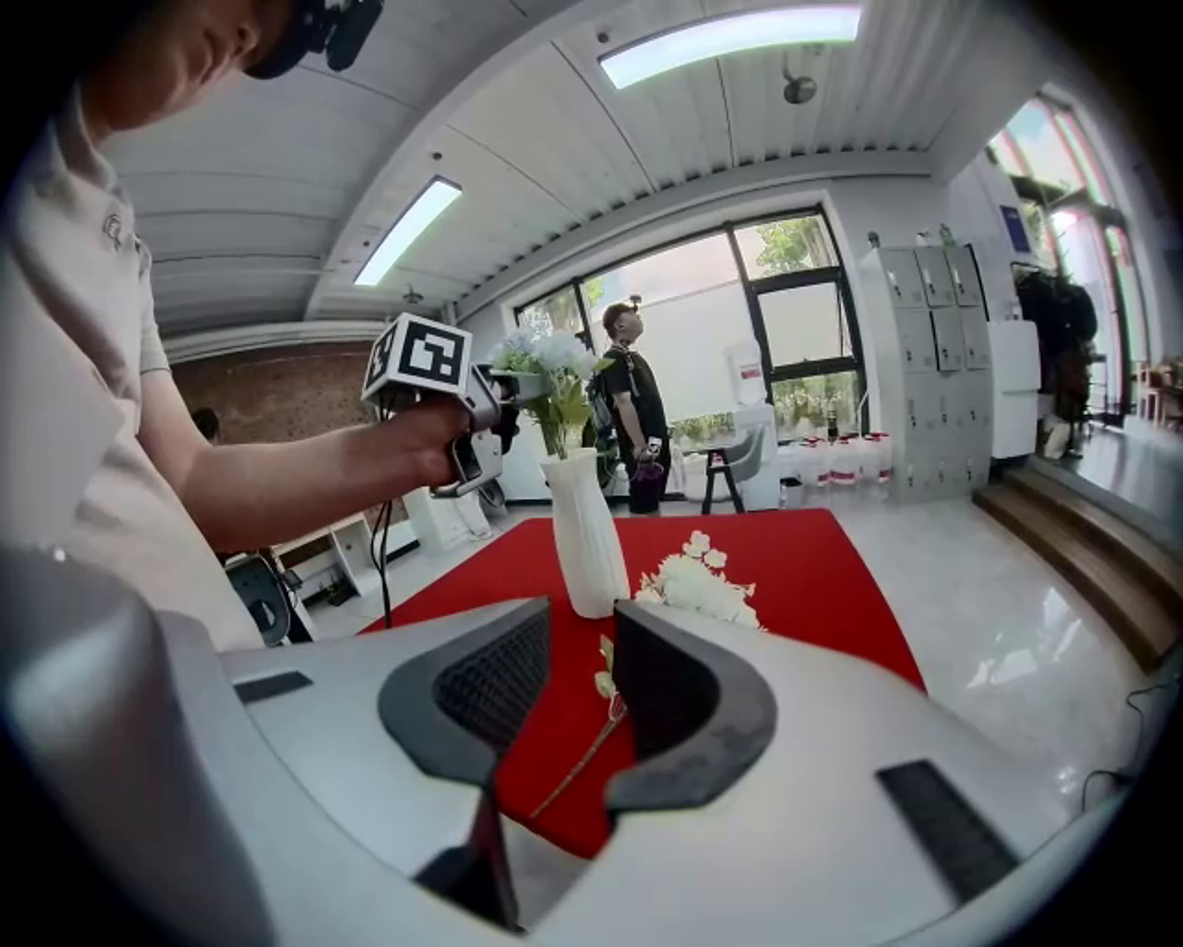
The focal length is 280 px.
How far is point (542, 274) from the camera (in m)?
2.726
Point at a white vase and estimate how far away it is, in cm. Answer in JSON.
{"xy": [586, 539], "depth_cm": 35.6}
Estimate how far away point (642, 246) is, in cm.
238.3
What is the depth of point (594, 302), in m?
2.881
